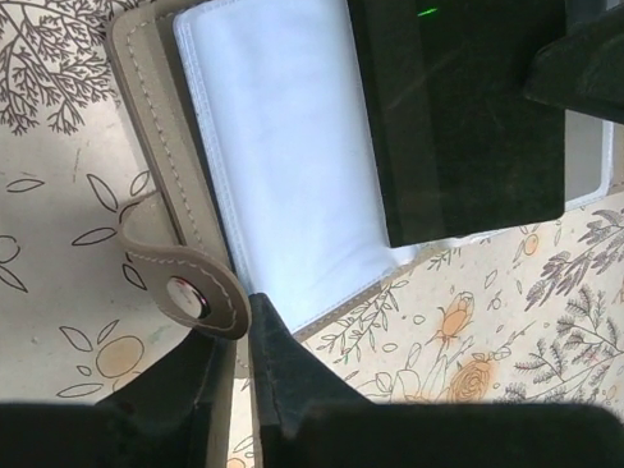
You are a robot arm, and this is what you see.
How far away from the viewer does the surface at (145, 362) sit in millimetres?
=> 142 mm
depth from camera for the surface at (559, 26)
In millimetres, please.
=> 147 mm
Work out how far the surface at (475, 249) is from the camera's viewpoint. In millimetres, please.
=> 215 mm
How far is the surface at (483, 276) from where the picture was taken in millimetres?
=> 223 mm
Is distance camera to the surface at (174, 70) smaller than 80 mm? (yes/no)
=> no
How far is the surface at (600, 397) from me, looking through this camera in millimetres?
=> 321 mm
